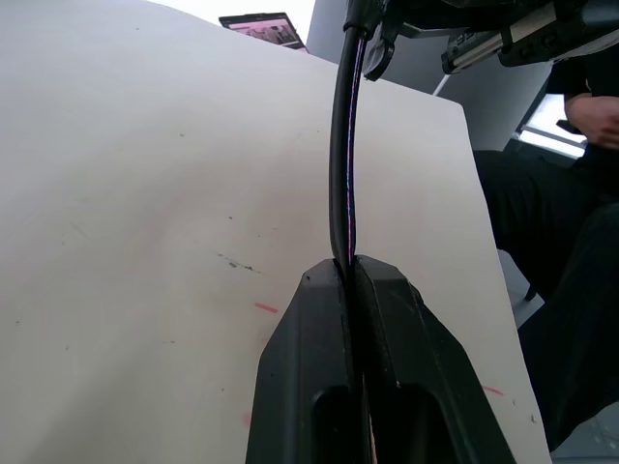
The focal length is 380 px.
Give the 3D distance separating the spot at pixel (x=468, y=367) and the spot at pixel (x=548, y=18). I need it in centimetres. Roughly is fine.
around 14 cm
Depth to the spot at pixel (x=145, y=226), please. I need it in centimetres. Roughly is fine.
around 20 cm
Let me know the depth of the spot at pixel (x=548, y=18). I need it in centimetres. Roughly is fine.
around 14 cm
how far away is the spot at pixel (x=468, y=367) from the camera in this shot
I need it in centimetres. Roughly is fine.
around 6 cm
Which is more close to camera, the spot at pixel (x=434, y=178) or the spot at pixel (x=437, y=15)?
the spot at pixel (x=437, y=15)
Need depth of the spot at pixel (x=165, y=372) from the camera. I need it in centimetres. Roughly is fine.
around 14 cm
